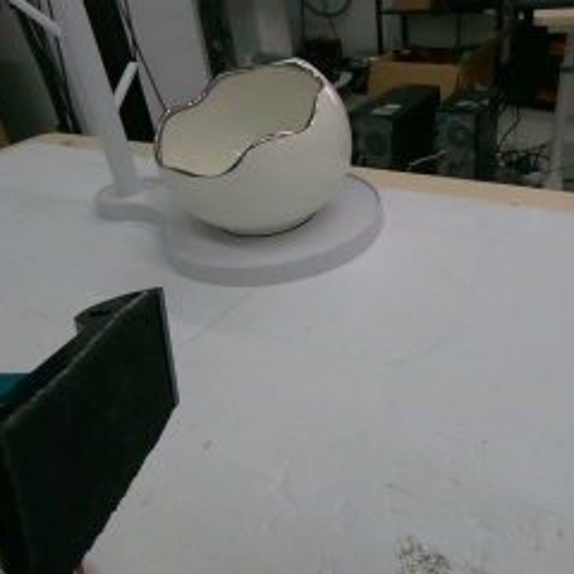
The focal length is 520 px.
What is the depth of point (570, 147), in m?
2.048
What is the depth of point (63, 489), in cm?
6.1
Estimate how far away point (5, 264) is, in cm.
38.6
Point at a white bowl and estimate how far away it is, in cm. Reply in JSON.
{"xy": [252, 149], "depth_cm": 30.3}
